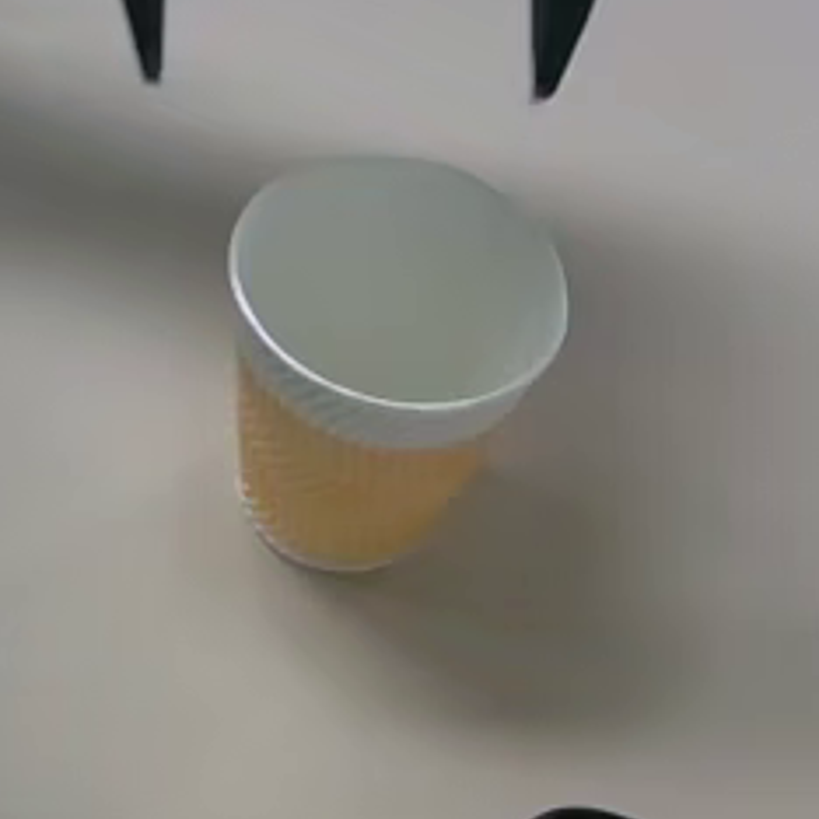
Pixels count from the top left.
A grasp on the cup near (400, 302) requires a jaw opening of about 6 cm.
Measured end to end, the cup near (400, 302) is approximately 9 cm.
